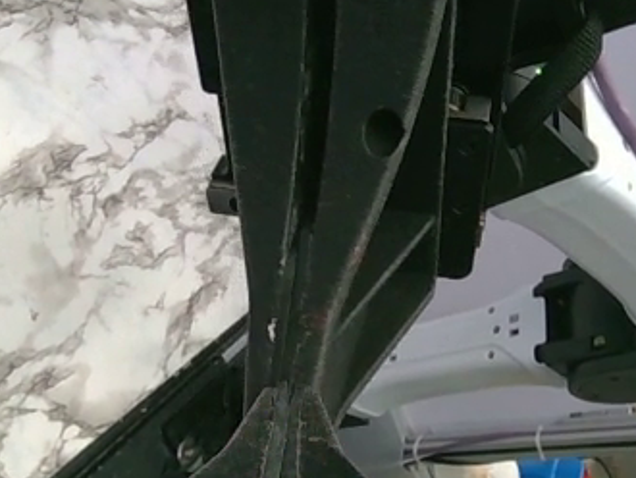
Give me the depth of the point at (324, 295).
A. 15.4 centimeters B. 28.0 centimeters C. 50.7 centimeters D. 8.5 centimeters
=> A. 15.4 centimeters
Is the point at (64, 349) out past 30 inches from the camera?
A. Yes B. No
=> B. No
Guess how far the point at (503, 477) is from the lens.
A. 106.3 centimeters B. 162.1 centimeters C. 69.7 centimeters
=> A. 106.3 centimeters
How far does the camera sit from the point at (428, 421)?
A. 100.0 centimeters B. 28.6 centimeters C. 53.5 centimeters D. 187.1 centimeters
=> A. 100.0 centimeters
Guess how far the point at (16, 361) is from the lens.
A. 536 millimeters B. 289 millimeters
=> A. 536 millimeters
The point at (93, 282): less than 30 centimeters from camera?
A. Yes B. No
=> B. No
